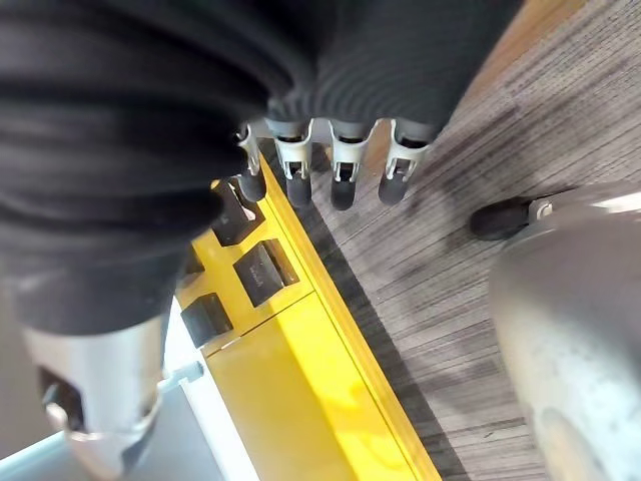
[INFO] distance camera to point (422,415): 78.3 centimeters
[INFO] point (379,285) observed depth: 77.5 centimeters
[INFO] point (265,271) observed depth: 61.4 centimeters
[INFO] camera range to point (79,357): 5.3 centimeters
